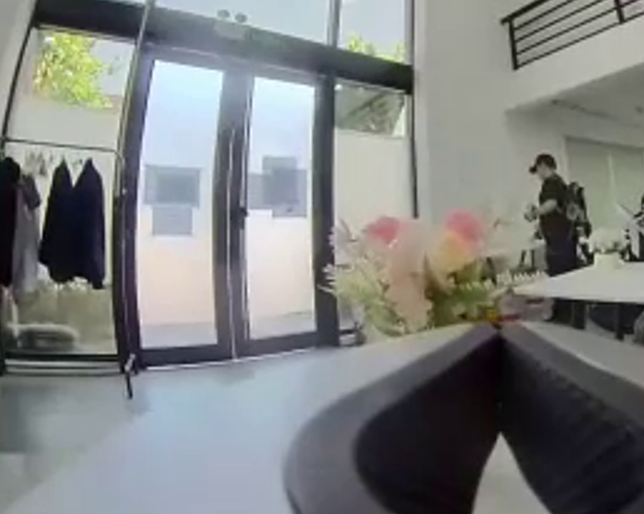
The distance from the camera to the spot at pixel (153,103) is 2797mm.
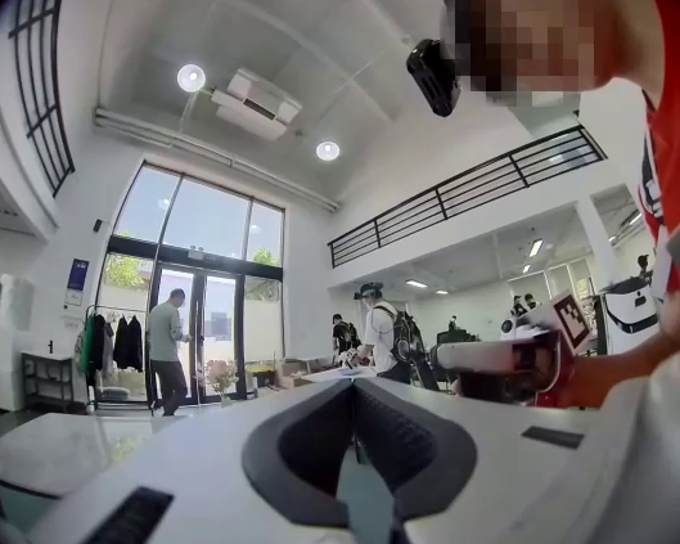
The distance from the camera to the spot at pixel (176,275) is 2725mm.
